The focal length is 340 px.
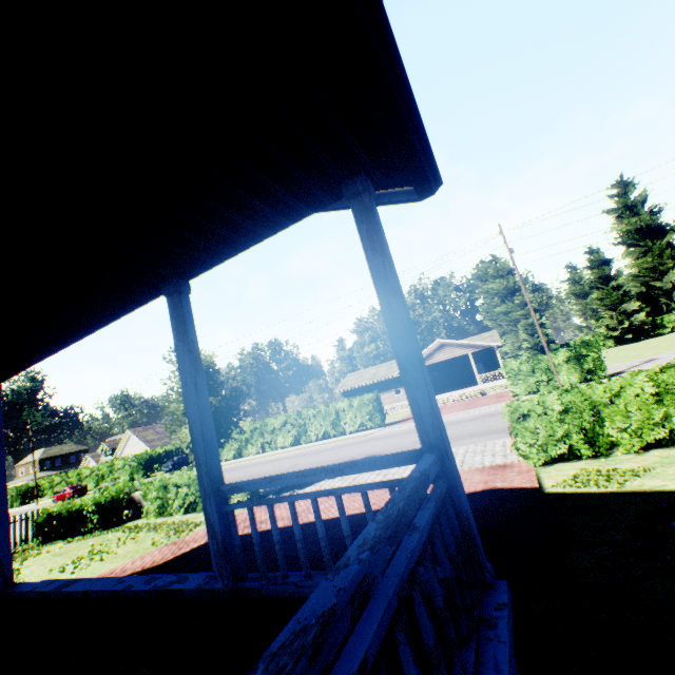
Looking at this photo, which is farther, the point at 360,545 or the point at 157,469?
the point at 157,469

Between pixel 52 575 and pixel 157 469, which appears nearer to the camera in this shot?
pixel 52 575

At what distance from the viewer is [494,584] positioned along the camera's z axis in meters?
2.42

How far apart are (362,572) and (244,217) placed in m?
2.98

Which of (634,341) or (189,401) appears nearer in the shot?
(189,401)

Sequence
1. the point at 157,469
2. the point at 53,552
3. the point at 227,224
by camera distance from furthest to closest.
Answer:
1. the point at 157,469
2. the point at 53,552
3. the point at 227,224

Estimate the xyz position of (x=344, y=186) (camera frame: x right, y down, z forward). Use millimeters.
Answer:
(62, -1376, 3068)

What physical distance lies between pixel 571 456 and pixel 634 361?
27260 mm

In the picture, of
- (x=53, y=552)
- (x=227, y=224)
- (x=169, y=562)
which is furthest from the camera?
(x=53, y=552)

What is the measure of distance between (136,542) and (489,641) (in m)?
12.2

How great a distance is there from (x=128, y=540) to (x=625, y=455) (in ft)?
48.1

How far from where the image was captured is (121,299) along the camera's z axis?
4.16m

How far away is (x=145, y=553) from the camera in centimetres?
941

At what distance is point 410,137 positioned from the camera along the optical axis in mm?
2543

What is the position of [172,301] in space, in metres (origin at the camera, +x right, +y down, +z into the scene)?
(-1.97, -0.43, 4.02)

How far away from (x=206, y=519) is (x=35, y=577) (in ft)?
31.1

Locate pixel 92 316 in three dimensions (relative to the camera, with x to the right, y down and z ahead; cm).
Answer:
(-323, -27, 444)

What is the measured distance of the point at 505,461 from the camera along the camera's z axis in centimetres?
1055

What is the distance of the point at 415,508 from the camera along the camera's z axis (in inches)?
68.9

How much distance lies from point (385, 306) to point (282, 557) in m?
2.60

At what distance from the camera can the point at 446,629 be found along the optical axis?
1720mm

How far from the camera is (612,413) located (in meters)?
8.57

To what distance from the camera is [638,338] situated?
55.9 metres
